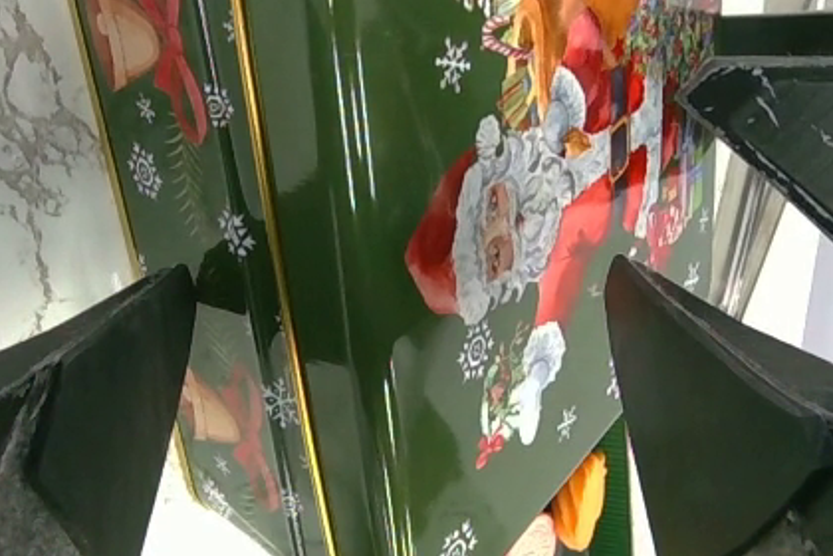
The lid at [475, 14] — how far ahead of the fingertips along the approach axis? Measure in centimeters.
Answer:
2.3 cm.
Estimate how far the lid at [475, 14] sits to the left or right of the gripper tips. Measure in centimeters.
Answer:
Estimate: 1.3 cm right.
